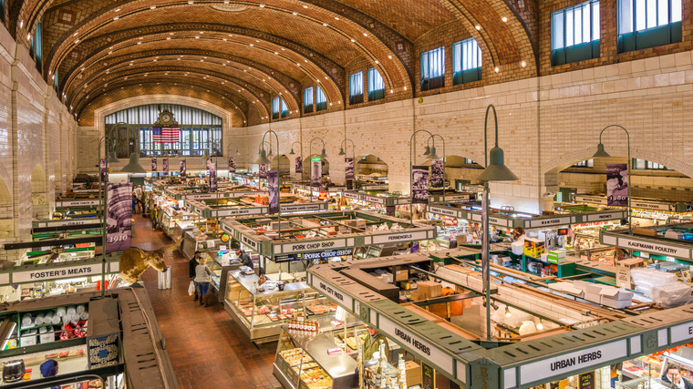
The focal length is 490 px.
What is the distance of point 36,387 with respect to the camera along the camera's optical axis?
126 inches

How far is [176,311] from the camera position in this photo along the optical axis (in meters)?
12.3

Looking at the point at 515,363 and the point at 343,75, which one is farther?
the point at 343,75

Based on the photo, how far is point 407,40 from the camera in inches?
832

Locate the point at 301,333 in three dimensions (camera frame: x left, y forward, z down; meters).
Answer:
(0.71, 7.74, 2.21)

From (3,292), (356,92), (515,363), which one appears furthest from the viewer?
(356,92)

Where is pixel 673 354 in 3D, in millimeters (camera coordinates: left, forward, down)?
(-4014, 6044, 1971)

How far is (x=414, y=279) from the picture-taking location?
7.19m

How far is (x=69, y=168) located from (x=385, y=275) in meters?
24.5

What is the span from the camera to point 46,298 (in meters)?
6.23

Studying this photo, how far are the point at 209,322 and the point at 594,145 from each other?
11553 millimetres

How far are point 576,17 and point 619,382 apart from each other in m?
12.5

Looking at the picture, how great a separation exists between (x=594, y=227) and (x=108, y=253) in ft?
42.1

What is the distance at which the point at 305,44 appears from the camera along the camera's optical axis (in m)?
25.4

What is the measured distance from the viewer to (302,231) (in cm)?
1100

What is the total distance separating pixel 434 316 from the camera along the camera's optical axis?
500 centimetres

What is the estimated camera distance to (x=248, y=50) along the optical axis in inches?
1105

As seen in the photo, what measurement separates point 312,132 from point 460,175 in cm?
1000

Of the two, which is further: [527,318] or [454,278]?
[454,278]

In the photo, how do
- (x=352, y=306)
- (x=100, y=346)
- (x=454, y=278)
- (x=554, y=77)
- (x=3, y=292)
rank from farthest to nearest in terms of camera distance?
(x=554, y=77) > (x=3, y=292) > (x=454, y=278) > (x=352, y=306) > (x=100, y=346)

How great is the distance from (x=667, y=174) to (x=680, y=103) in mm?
6277

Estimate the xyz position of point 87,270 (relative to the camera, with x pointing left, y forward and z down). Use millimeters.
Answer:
(4148, 7808, 1209)
